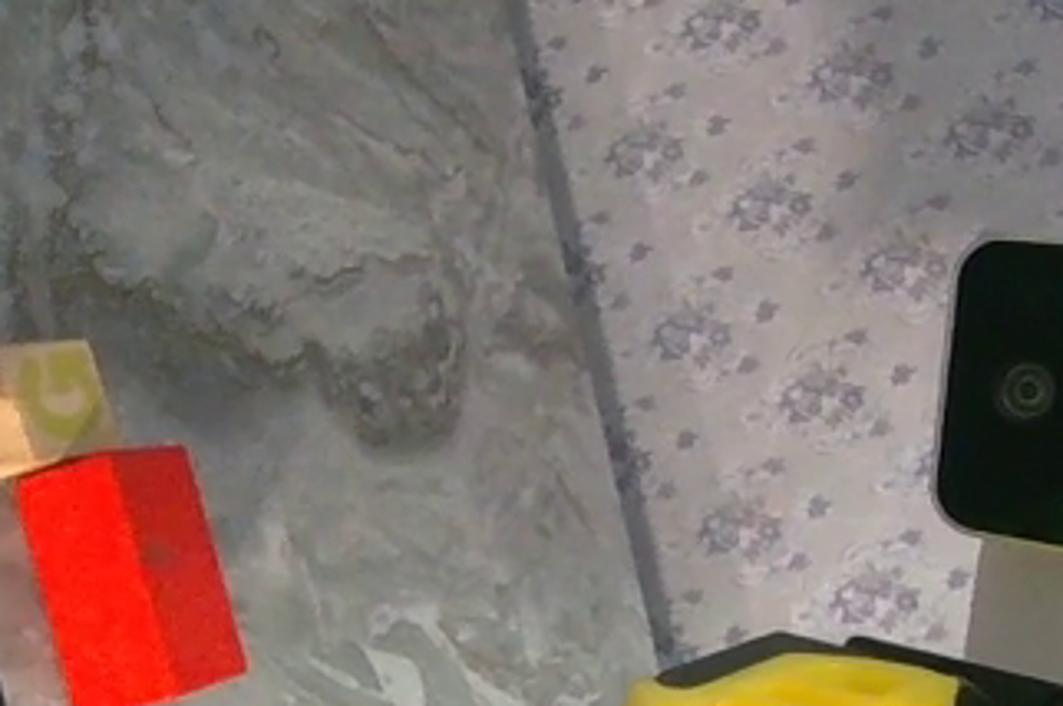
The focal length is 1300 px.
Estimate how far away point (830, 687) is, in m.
0.15
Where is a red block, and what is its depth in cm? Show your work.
Location: (130, 582)
Opposite edges: (97, 454), (163, 703)
Size in the image = sqrt((163 - 97)^2 + (703 - 454)^2) = 258 px
Physical size: about 5.9 cm
Distance from the camera = focal length * physical size / size in the image = 1300 * 5.9 / 258 = 29.7 cm
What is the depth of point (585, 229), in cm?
78.2
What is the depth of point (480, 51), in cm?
65.5
